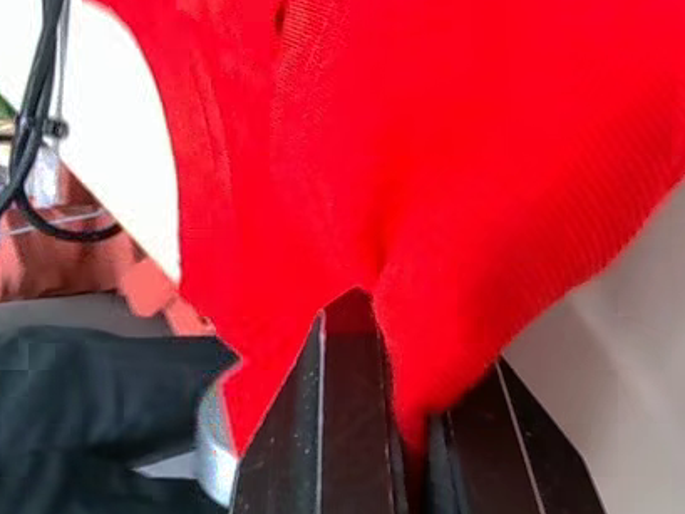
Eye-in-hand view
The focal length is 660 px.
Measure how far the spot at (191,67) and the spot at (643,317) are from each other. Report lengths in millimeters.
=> 128 mm
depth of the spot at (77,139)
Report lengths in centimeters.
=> 26.2 cm
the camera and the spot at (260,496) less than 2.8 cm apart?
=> no
